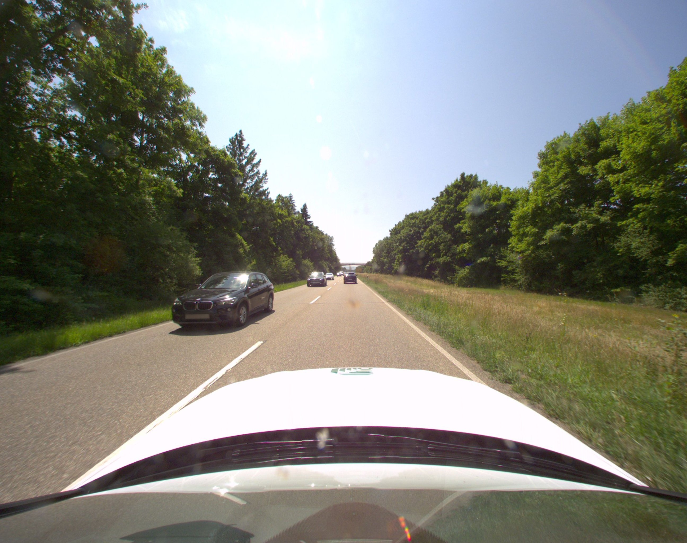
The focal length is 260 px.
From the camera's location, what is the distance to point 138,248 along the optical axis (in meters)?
13.4

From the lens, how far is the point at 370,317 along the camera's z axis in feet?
28.3

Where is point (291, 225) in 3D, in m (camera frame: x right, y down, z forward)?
(-11.37, -8.80, 51.08)

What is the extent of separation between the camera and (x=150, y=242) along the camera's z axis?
43.0 ft

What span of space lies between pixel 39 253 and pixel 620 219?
95.5 ft

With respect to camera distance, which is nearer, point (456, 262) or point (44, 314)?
point (44, 314)

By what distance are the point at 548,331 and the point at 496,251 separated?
88.3 feet

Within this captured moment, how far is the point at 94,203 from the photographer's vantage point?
9740 mm

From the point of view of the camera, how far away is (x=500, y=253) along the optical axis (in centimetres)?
2853

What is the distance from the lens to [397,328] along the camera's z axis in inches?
270

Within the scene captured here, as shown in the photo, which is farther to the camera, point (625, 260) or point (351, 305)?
point (625, 260)

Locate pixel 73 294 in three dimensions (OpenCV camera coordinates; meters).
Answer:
(-8.66, 0.75, 8.10)

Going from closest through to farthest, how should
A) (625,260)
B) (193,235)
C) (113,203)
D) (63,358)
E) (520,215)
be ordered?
1. (63,358)
2. (113,203)
3. (625,260)
4. (193,235)
5. (520,215)

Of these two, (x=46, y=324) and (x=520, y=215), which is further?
(x=520, y=215)

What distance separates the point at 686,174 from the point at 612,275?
22.5ft

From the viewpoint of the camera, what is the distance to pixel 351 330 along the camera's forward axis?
668 cm

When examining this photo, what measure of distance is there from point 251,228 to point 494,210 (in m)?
30.8

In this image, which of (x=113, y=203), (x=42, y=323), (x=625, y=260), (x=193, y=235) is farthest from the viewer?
(x=193, y=235)

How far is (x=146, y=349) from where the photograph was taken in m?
5.40

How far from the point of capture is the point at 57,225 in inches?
401

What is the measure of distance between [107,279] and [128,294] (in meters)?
1.40

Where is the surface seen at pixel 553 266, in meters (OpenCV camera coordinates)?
(19.19, -0.34, 24.10)

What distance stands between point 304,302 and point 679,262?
19768 millimetres
